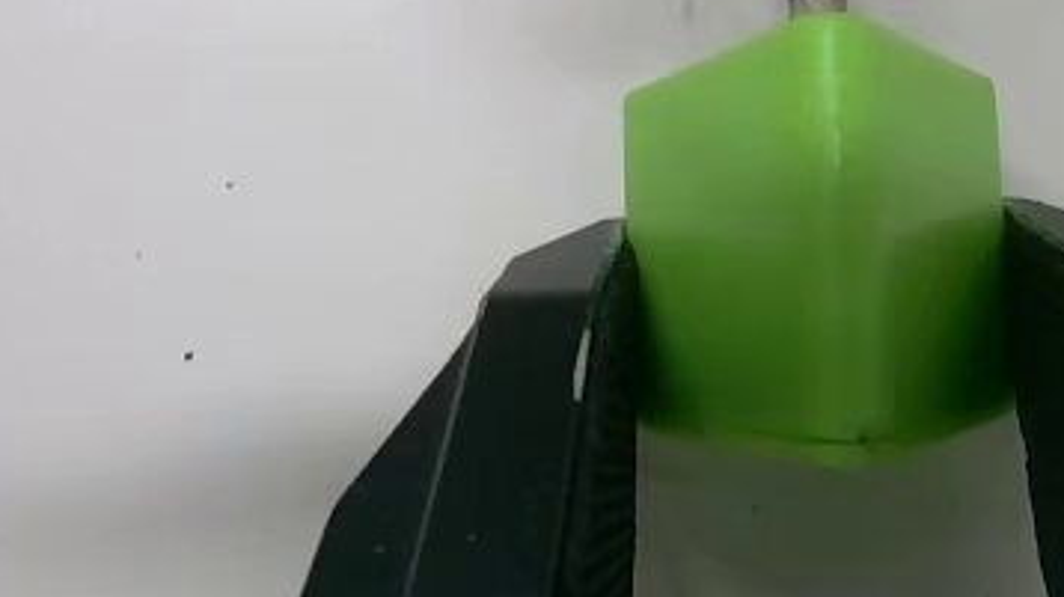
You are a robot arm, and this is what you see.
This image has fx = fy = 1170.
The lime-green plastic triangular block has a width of 0.029 metres.
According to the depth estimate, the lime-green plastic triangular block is 0.078 metres from the camera.
